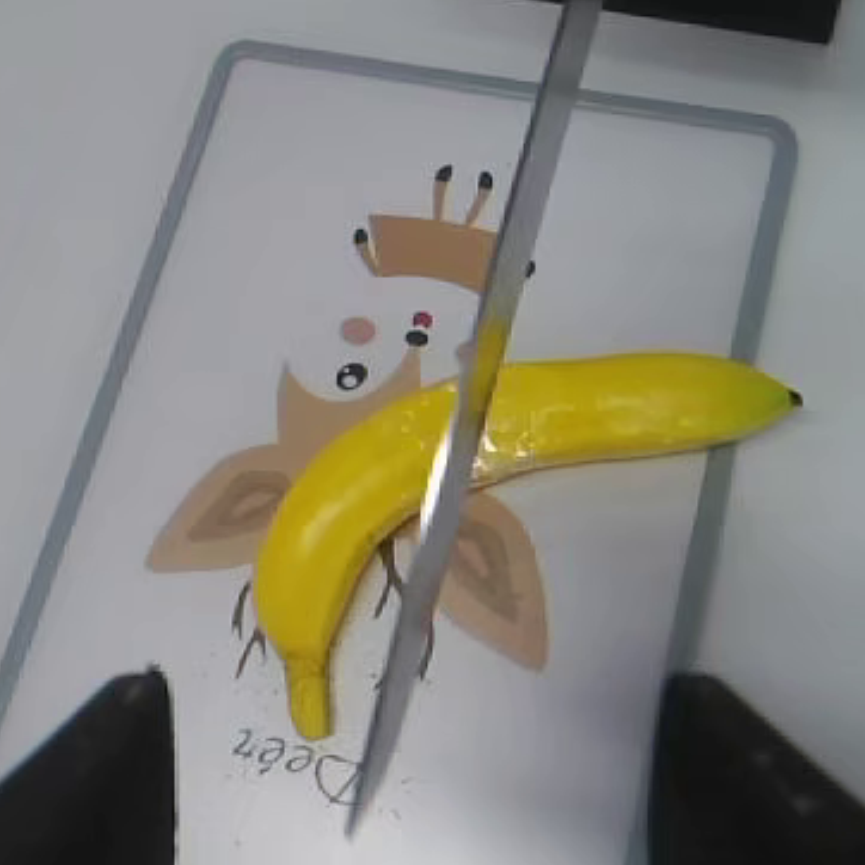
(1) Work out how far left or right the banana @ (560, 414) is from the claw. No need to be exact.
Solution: Measured sideways from the fingers, the position of the banana @ (560, 414) is 5 centimetres to the right.
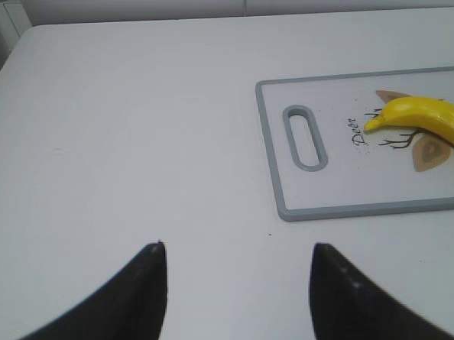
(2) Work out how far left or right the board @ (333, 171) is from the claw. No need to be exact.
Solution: Measured sideways from the fingers, the position of the board @ (333, 171) is 11 centimetres to the right.
